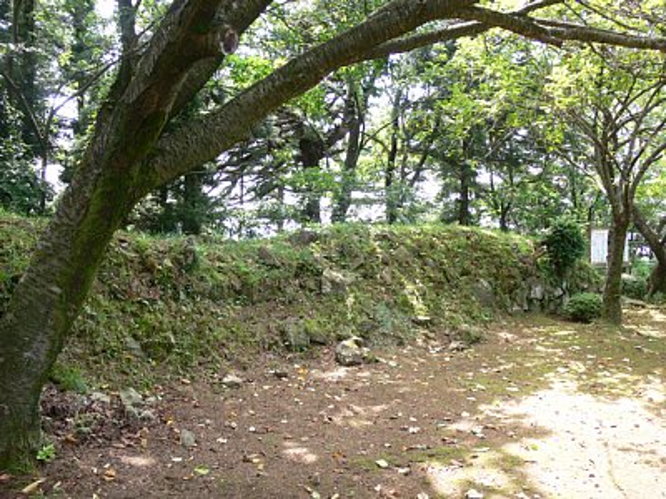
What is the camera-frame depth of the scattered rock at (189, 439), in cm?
485.0
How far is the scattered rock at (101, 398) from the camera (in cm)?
580.0
